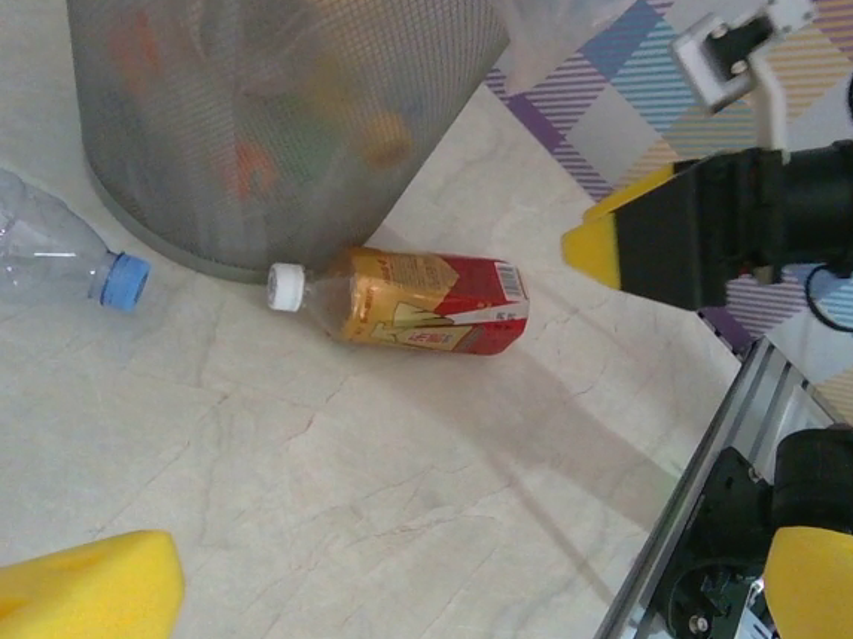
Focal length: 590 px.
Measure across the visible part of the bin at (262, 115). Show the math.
Physical size ~ 21.6 cm
Edge pixels: (82, 131), (445, 131)
Size in the image = 445 - 82 = 363 px
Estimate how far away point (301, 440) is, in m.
0.37
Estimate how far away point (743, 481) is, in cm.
54.2
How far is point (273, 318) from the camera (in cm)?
40.0
